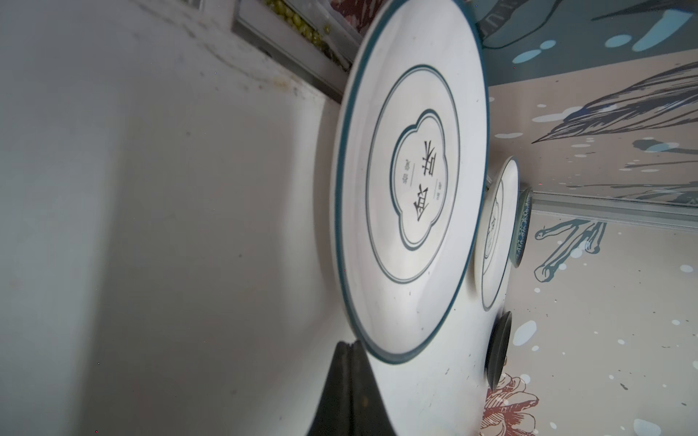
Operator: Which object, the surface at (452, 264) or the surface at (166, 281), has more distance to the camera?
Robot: the surface at (452, 264)
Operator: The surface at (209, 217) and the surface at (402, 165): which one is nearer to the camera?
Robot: the surface at (209, 217)
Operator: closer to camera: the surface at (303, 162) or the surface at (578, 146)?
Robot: the surface at (303, 162)
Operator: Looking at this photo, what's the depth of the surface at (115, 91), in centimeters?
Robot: 5.0 cm
